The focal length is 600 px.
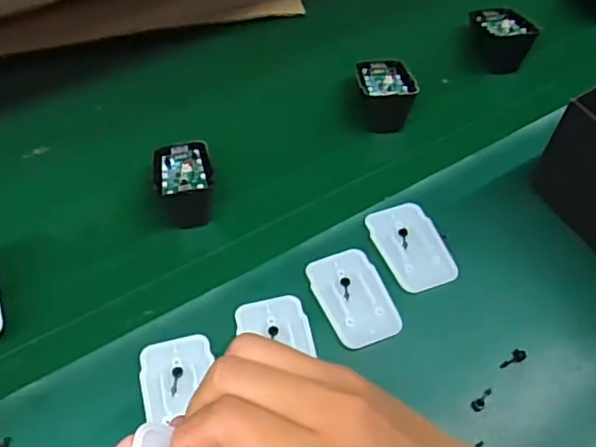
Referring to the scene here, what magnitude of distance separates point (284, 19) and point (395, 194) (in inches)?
9.48

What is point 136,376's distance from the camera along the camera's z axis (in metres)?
0.366

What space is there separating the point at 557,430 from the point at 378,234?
0.542 ft

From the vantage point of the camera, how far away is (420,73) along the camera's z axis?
55.3 centimetres

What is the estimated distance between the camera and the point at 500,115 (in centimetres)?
52.3

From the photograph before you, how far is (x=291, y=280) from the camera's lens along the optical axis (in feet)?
1.355

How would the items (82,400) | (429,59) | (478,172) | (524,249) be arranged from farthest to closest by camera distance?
1. (429,59)
2. (478,172)
3. (524,249)
4. (82,400)

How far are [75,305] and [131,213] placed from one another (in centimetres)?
9.0

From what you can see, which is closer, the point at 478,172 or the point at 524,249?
the point at 524,249

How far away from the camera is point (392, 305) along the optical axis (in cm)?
39.6

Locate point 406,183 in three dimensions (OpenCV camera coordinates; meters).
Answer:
(0.083, -0.031, 0.468)

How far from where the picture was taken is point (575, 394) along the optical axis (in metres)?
0.375

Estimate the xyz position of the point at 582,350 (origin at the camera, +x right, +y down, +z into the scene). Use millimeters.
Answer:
(180, 80, 390)

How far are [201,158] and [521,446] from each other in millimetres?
286

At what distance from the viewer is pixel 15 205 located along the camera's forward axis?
0.461 meters

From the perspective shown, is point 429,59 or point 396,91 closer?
point 396,91

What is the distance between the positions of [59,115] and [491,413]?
413 millimetres

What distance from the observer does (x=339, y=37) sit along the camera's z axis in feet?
1.884

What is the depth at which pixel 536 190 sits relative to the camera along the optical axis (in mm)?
440

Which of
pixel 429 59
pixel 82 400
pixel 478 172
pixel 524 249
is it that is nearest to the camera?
pixel 82 400

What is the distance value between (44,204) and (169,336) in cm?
16.6

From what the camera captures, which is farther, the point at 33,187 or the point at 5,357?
the point at 33,187

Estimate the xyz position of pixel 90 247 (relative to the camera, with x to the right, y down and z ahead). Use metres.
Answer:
(-0.154, 0.018, 0.441)
